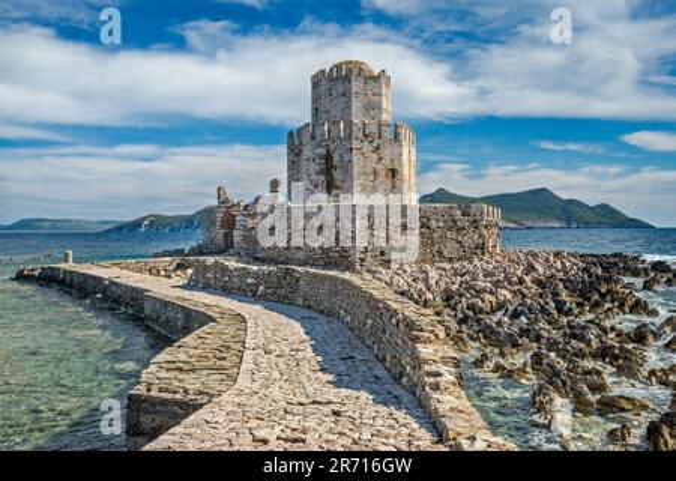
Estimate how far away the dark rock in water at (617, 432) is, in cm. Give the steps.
Opposite edges: (606, 433), (631, 433)
Real size ≈ 31.6 cm
Size in pixels = 631 - 606 = 25 px
Focal length ≈ 570 px
Depth = focal length × real size / size in pixels = 570 × 31.6 / 25 = 720.5 cm
